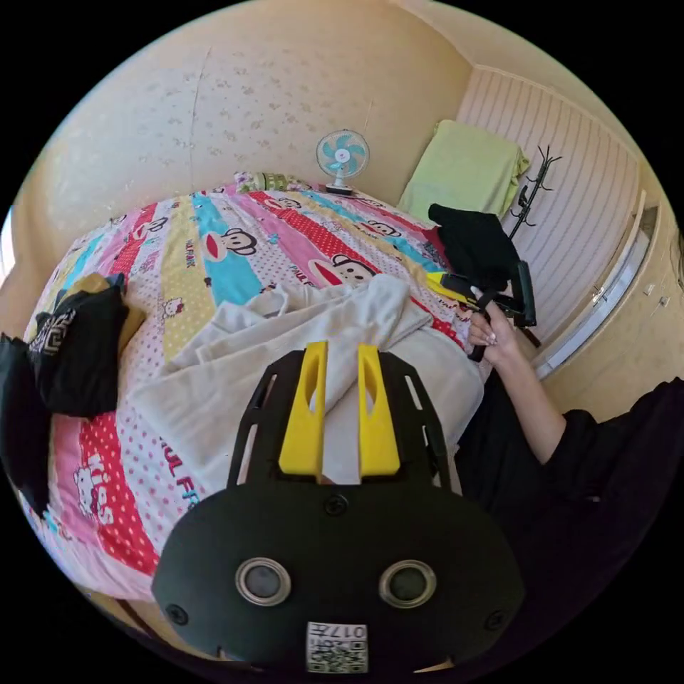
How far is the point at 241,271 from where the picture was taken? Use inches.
around 16.6 inches
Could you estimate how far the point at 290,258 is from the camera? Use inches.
around 20.0 inches
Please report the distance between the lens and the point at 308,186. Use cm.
around 111.1 centimeters
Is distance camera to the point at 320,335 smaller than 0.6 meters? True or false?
true
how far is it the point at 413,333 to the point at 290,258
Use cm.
around 37.9 centimeters
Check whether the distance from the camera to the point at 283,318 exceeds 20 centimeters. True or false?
true
